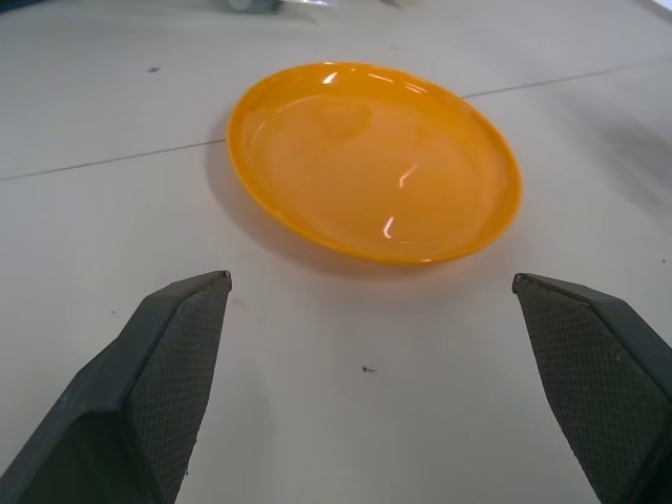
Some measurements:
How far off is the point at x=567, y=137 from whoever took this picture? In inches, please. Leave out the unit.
14.2
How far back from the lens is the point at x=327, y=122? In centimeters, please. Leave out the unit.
29.9
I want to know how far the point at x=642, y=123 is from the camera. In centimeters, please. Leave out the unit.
39.8
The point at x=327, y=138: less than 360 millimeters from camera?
Yes.
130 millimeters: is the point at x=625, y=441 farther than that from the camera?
No.
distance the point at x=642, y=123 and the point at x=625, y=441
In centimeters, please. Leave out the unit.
44.7
